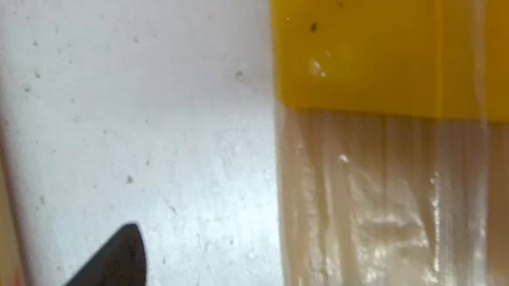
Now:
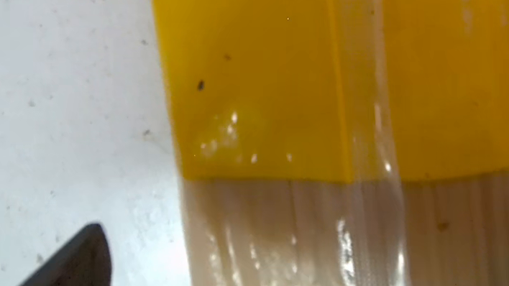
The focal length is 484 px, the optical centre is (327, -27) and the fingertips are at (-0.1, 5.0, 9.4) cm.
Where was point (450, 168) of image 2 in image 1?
out of view
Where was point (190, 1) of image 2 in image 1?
out of view
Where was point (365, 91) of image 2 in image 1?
[462, 42]
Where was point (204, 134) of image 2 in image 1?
[311, 69]
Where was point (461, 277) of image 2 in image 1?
out of view
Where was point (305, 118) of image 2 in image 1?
[405, 63]
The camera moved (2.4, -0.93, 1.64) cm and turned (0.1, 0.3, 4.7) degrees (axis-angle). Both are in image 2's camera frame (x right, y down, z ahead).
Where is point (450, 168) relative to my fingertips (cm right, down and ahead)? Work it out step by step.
Same point in image 1: out of view, so can't triangulate
Depth ≈ 9.4 cm
Right of the camera ≈ 2.4 cm
Down from the camera ≈ 3.6 cm
From the fingertips = (right, down, depth) - fingertips = (2.4, 3.6, 9.4) - (-0.1, 5.0, 9.4) = (2.5, -1.4, 0.0) cm
Between the fingers? maybe
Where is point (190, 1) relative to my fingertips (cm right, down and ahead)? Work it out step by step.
Same point in image 1: out of view, so can't triangulate
Depth ≈ 10.4 cm
Right of the camera = (x - centre x) * depth / focal length = (190 - 327) * 10.4 / 484 = -2.9 cm
Down from the camera = (y - centre y) * depth / focal length = (1 - (-27)) * 10.4 / 484 = 0.6 cm
From the fingertips = (right, down, depth) - fingertips = (-2.9, 0.6, 10.4) - (-0.1, 5.0, 9.4) = (-2.8, -4.4, 1.0) cm
Between the fingers? no
